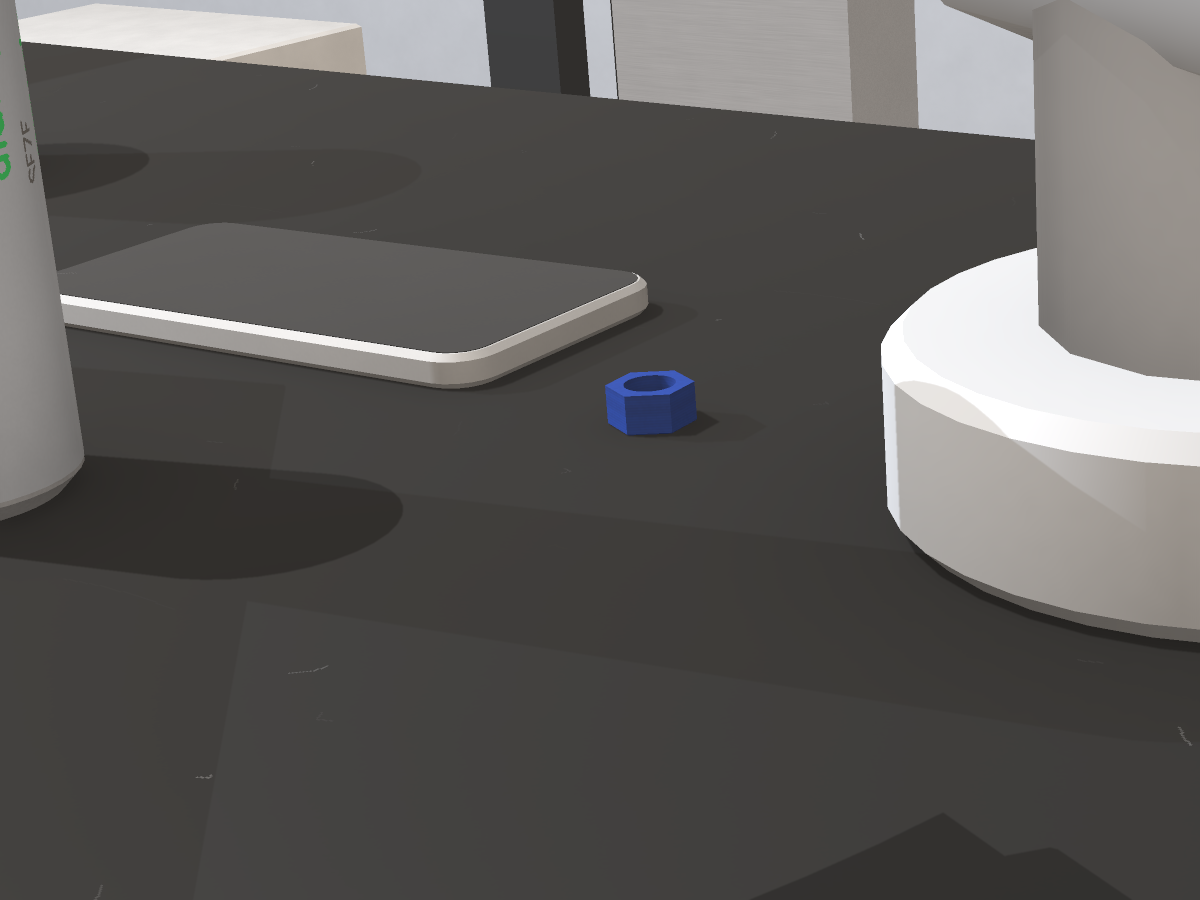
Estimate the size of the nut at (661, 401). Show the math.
Real size: about 1.8 cm
Endpoints: (607, 405), (695, 400)
Apparent size = sqrt((695 - 607)^2 + (405 - 400)^2) = 88 px
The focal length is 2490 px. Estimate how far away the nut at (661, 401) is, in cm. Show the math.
Distance = focal length * real size / apparent size = 2490 * 1.8 / 88 = 50.9 cm
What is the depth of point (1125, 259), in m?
0.407
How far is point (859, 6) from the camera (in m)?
1.618
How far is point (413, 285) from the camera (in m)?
0.603
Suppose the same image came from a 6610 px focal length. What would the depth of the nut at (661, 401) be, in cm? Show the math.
Distance = focal length * real size / apparent size = 6610 * 1.8 / 88 = 135.2 cm
